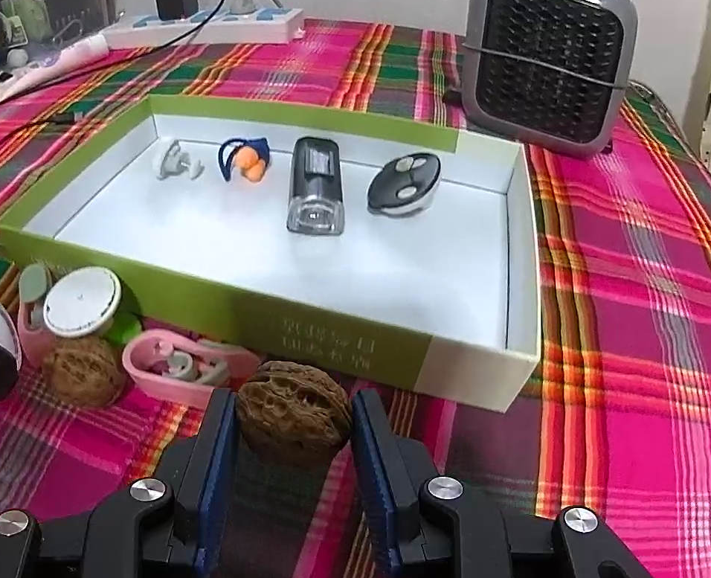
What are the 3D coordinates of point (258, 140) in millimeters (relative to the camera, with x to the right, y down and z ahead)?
(-55, -87, 253)

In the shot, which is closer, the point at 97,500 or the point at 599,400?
the point at 97,500

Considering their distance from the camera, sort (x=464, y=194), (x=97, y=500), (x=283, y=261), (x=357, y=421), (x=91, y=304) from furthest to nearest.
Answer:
(x=464, y=194)
(x=283, y=261)
(x=91, y=304)
(x=97, y=500)
(x=357, y=421)

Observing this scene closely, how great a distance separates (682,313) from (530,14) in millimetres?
200

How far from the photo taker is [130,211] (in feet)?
0.761

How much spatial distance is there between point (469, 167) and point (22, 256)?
24.4 centimetres

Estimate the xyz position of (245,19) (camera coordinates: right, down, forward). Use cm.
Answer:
(-11.3, -29.9, 43.3)

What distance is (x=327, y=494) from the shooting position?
142 millimetres

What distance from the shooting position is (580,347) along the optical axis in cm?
18.9

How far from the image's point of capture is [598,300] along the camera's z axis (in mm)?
209

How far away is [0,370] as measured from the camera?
104 millimetres

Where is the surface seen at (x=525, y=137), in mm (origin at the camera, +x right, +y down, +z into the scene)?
(125, -107, 302)

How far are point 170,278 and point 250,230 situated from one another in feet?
0.248

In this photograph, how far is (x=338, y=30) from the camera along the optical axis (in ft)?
1.581

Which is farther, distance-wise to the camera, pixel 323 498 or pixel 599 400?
pixel 599 400

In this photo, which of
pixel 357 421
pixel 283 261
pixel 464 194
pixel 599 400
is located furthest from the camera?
pixel 464 194

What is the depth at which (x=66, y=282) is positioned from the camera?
0.513 feet

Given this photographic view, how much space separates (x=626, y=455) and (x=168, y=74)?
0.456 metres

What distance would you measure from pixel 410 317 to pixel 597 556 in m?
0.139

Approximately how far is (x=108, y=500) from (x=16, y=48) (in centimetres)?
69.4

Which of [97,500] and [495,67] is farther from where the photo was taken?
[495,67]

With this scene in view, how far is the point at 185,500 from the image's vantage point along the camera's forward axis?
7.3 centimetres

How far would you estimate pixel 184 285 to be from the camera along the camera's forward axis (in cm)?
15.6
